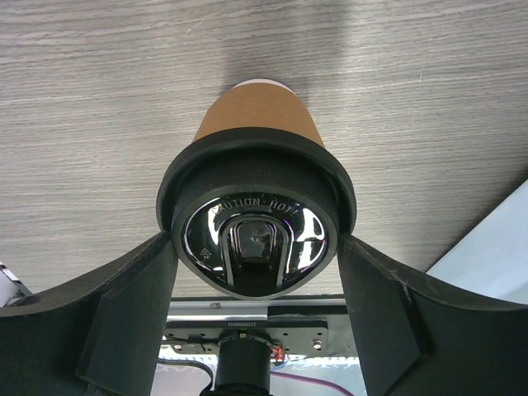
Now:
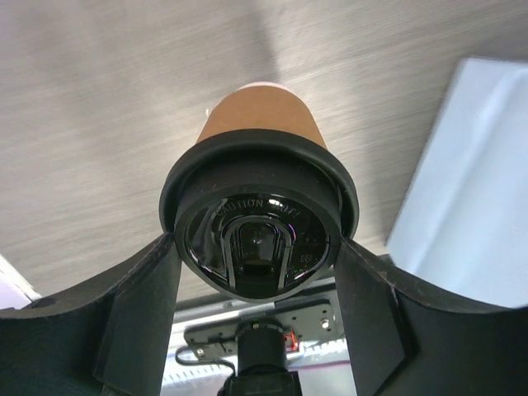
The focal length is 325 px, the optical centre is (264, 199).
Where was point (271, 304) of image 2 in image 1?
[264, 315]
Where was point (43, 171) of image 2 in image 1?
[17, 139]
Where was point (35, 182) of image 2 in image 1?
[7, 151]
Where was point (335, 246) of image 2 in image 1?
moved
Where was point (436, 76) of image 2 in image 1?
out of view
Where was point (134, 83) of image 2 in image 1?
[148, 53]
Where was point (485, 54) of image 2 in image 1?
out of view
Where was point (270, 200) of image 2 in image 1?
moved
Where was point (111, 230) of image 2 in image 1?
[97, 217]
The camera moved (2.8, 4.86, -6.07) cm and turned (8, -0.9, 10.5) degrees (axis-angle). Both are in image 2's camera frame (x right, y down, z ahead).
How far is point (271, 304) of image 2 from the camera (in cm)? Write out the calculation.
Same point in image 1: (264, 315)
Lens distortion: small
Without the rotation = (264, 315) rotated by (-8, 0.9, -10.5) degrees = (296, 366)
Shift in y = 366 − 304 = 62 px
Pixels from centre = 366 − 199 = 167 px
Depth = (focal length × move down − pixels from centre × move ahead) / shift = (325 × 4.86 − 167 × (-6.07)) / 62 = (1579.5 − (-1013.69)) / 62 = 2593.19 / 62 = 41.8 cm
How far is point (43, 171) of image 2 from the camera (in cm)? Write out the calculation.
Same point in image 1: (17, 139)
Lens distortion: small
Without the rotation = (17, 139) rotated by (-8, 0.9, -10.5) degrees = (24, 230)
Shift in y = 230 − 171 = 59 px
Pixels from centre = 230 − 199 = 31 px
Depth = (focal length × move down − pixels from centre × move ahead) / shift = (325 × 4.86 − 31 × (-6.07)) / 59 = (1579.5 − (-188.17)) / 59 = 1767.67 / 59 = 30.0 cm
